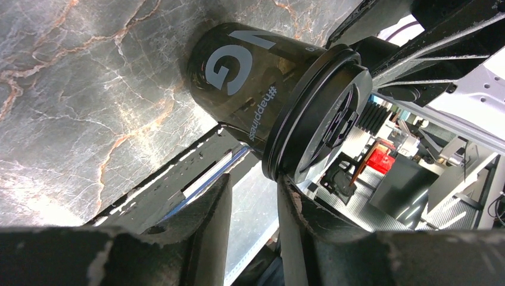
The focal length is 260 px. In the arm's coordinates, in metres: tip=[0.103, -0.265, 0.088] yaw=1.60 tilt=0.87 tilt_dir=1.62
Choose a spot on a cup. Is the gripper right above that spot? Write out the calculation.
Cup: pixel (250, 77)
Where the gripper would land: (164, 113)
Error right in the picture ≈ 0.031 m
Error up in the picture ≈ 0.037 m
Picture right, in the arm's axes = (cos(yaw), sin(yaw)) = (cos(1.60), sin(1.60)) = (-0.029, 1.000)
Picture up, in the arm's axes = (-sin(yaw), cos(yaw)) = (-1.000, -0.029)
Move = error right · picture right + error up · picture up = 0.031 · (-0.029, 1.000) + 0.037 · (-1.000, -0.029) = (-0.038, 0.030) m
Goal = tip + move = (0.103, -0.265) + (-0.038, 0.030) = (0.065, -0.235) m
Length of the move = √((-0.038)² + 0.030²) = 0.048 m
Lined up (within 0.02 m)? 0.048 ≥ 0.02, so no
